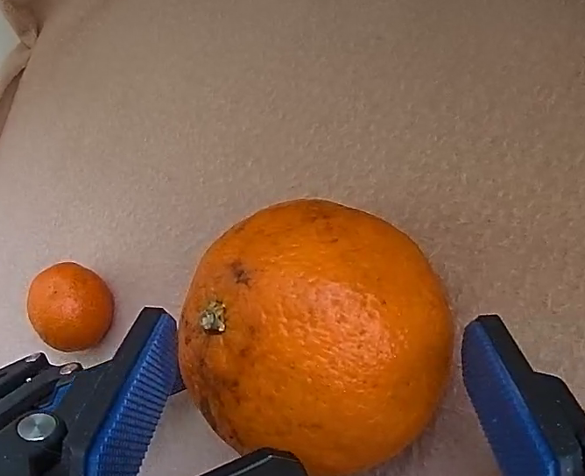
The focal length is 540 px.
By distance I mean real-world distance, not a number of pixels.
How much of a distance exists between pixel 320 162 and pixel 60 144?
152 mm

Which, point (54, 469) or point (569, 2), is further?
point (569, 2)

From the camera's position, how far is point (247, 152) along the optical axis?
186 mm

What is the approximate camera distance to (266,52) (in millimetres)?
188

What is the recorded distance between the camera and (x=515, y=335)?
0.131 m

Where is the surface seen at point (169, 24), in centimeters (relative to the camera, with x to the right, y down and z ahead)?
(-5.5, -9.3, 22.0)

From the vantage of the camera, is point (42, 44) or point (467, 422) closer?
point (467, 422)

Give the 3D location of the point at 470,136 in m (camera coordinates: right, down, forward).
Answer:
(0.050, -0.028, 0.144)

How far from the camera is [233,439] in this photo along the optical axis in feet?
0.404

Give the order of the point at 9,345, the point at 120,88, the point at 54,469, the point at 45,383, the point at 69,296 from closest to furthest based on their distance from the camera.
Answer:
1. the point at 54,469
2. the point at 45,383
3. the point at 69,296
4. the point at 120,88
5. the point at 9,345

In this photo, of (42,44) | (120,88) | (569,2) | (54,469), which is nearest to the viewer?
(54,469)

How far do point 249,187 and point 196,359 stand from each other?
0.074m

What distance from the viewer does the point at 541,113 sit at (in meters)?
0.134

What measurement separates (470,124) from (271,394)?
0.091m

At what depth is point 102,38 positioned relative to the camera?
24.6cm

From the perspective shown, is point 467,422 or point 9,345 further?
point 9,345

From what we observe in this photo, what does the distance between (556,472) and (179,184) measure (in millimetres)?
167

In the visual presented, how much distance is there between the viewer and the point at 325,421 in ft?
0.360

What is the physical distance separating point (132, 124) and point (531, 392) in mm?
191

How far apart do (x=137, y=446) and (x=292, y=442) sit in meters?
0.036

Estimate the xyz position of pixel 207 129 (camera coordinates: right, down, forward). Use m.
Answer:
(-0.032, -0.040, 0.198)

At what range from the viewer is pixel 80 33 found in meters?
0.258

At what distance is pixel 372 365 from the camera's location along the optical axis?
108 mm
